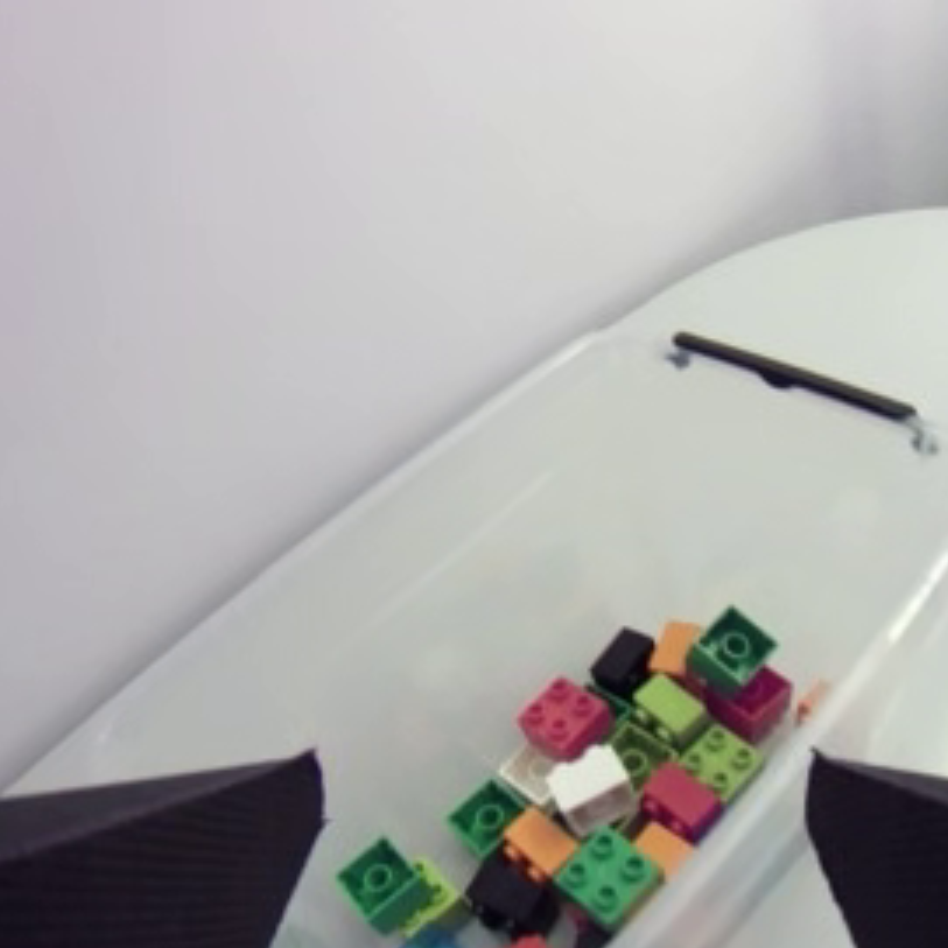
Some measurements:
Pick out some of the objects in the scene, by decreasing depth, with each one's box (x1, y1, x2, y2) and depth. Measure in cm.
orange toy brick: [651, 623, 703, 682]; 38.7 cm
red toy brick: [703, 668, 794, 745]; 37.8 cm
green toy brick: [689, 609, 777, 696]; 37.4 cm
green toy brick: [609, 724, 672, 794]; 37.3 cm
green toy brick: [633, 675, 710, 749]; 36.7 cm
red toy brick: [518, 679, 612, 763]; 35.8 cm
green toy brick: [448, 780, 525, 861]; 35.8 cm
green toy brick: [679, 724, 763, 801]; 35.3 cm
red toy brick: [644, 763, 724, 843]; 33.3 cm
orange toy brick: [504, 808, 577, 882]; 33.2 cm
green toy brick: [402, 857, 469, 938]; 32.6 cm
green toy brick: [336, 836, 430, 934]; 32.5 cm
white toy brick: [549, 745, 637, 836]; 32.1 cm
green toy brick: [556, 826, 661, 931]; 29.3 cm

